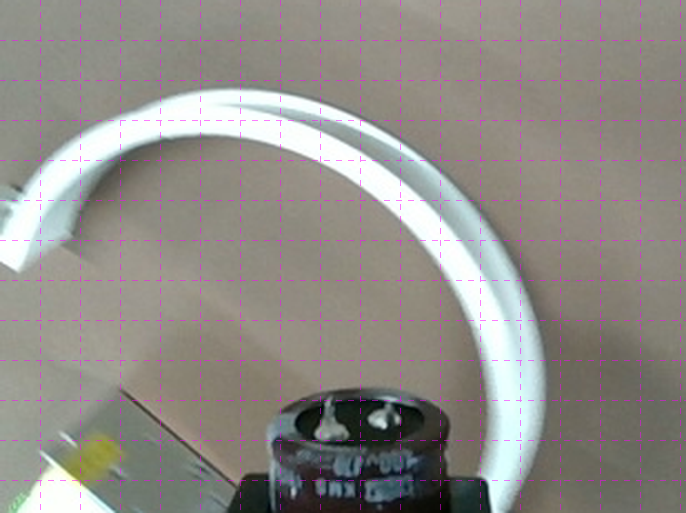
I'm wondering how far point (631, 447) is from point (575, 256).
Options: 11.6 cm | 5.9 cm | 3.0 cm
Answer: 5.9 cm
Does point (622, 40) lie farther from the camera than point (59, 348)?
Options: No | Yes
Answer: No
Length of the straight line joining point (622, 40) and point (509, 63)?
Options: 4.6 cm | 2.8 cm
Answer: 2.8 cm
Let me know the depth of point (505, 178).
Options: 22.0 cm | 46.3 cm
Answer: 22.0 cm
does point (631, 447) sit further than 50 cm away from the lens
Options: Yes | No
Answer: No
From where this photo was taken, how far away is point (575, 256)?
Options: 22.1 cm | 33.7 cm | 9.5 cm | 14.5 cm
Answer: 22.1 cm
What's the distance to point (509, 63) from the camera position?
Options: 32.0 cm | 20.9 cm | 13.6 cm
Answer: 20.9 cm
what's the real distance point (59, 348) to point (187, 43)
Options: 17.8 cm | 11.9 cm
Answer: 11.9 cm
